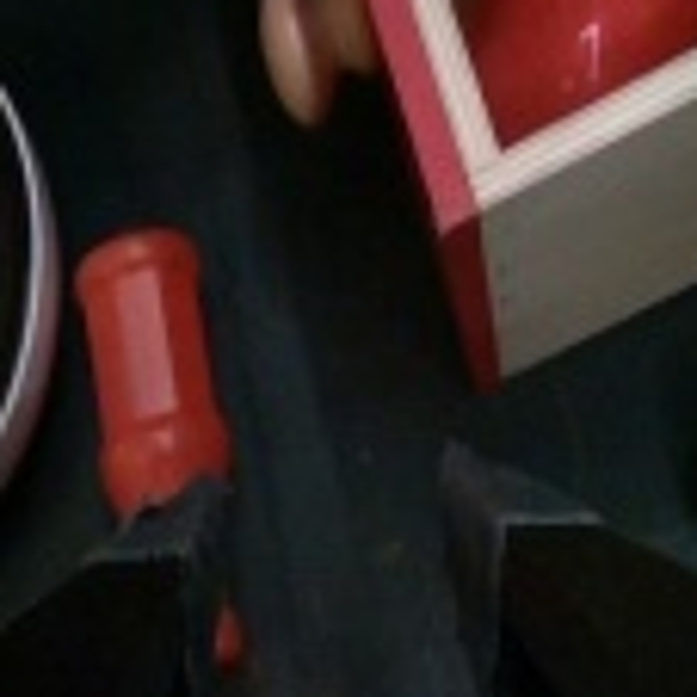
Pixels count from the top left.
greater camera distance (the point at [231, 329], the point at [564, 157]) - the point at [231, 329]
spatial distance the point at [422, 157] to the point at [231, 329] - 105 mm
the point at [274, 391] distance to camera - 246 mm
3D distance between the point at [299, 471] and the point at [564, 157] - 110 mm
depth reading for the point at [422, 157] - 157 mm
